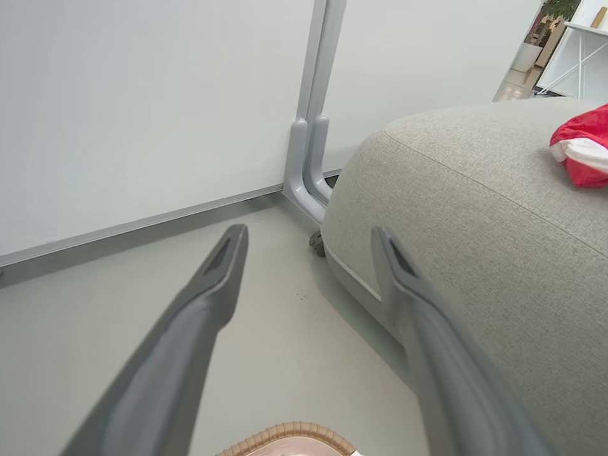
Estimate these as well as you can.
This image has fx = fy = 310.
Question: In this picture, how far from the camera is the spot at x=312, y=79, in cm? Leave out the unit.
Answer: 62.0

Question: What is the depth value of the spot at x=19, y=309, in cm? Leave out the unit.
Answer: 46.3

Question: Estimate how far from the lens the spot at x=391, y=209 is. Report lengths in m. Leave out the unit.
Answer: 0.410

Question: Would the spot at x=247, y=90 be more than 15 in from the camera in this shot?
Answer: yes

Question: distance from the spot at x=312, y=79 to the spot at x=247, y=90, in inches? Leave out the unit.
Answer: 6.1

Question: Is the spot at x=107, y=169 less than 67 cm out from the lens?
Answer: yes

